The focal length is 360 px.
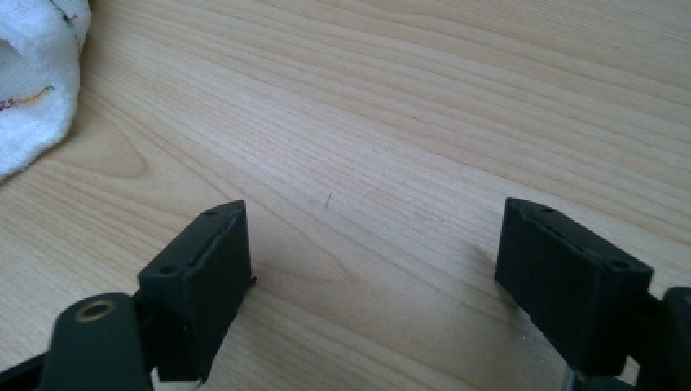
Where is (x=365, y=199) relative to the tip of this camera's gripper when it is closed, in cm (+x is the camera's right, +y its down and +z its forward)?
(-0.2, -0.5, 0.4)

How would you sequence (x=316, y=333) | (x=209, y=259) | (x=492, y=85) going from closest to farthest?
(x=209, y=259) → (x=316, y=333) → (x=492, y=85)

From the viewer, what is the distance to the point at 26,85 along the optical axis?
0.431 ft

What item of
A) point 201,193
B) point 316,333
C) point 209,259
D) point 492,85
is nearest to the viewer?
point 209,259

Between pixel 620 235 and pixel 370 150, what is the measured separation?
0.276 ft

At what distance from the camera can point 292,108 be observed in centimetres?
13.7

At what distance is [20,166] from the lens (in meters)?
0.120

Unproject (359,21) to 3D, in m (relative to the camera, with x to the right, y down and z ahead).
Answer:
(0.007, -0.080, 0.163)

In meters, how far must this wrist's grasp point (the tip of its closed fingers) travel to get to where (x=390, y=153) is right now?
0.026

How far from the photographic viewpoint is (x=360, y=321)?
97mm

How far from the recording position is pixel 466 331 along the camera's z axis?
0.316 feet

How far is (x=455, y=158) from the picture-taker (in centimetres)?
12.5

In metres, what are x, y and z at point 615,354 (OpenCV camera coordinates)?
(0.047, 0.028, 0.062)

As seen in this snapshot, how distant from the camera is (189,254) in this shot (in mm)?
64

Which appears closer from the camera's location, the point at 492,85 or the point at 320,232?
the point at 320,232

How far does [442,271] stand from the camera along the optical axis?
105mm

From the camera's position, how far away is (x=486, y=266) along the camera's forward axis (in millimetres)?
106

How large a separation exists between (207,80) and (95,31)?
6.5 centimetres

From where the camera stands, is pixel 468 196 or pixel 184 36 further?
pixel 184 36

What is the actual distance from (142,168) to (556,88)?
16.1cm

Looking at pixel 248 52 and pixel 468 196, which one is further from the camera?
pixel 248 52

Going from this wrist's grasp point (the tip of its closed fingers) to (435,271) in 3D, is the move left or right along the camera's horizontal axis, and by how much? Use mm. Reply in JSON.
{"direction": "right", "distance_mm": 18}

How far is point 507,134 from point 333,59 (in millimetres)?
77

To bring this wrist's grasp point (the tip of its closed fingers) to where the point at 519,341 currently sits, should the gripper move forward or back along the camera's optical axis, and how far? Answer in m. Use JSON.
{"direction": "back", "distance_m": 0.017}

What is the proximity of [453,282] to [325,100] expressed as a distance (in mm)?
82

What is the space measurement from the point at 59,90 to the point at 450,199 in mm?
147

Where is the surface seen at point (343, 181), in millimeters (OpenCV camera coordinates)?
(-1, -5, 120)
